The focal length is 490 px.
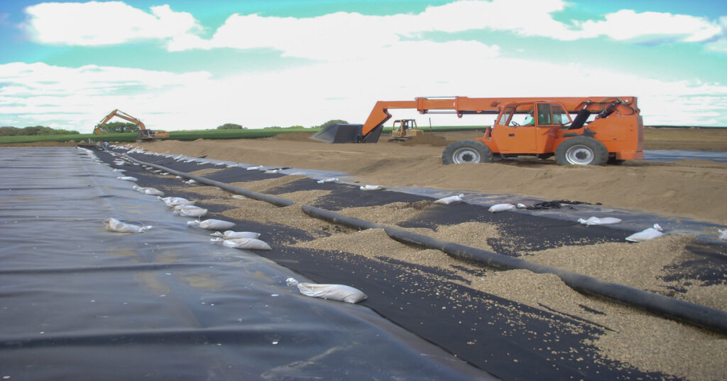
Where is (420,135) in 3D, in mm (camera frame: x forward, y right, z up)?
(27875, 3280, 3158)

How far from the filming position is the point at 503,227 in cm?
578

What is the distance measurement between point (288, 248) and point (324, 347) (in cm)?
241

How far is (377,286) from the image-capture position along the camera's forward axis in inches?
137

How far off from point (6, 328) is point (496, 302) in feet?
9.00

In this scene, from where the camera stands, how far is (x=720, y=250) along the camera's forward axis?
14.0 ft

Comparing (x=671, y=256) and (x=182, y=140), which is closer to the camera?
(x=671, y=256)

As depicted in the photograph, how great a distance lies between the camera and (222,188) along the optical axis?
10703 mm

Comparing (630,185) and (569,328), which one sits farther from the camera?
(630,185)

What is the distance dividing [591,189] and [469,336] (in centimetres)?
590

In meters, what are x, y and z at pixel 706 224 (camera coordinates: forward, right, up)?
(5.52, 3.90, -0.39)

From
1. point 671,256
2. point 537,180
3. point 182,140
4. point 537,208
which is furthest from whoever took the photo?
point 182,140

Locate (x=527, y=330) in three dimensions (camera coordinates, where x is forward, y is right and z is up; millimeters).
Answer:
(2760, 930, -793)

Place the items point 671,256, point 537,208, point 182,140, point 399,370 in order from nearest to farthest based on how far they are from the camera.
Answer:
1. point 399,370
2. point 671,256
3. point 537,208
4. point 182,140

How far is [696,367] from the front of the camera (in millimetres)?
2361

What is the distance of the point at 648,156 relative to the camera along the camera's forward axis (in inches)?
642

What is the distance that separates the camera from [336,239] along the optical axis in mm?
5023

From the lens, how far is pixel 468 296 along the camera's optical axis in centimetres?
331

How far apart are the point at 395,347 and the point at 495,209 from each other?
4389 mm

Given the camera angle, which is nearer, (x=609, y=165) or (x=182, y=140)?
(x=609, y=165)

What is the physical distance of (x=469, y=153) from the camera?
11625 mm

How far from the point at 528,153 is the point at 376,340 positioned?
964cm

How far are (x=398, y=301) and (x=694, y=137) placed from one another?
3049cm
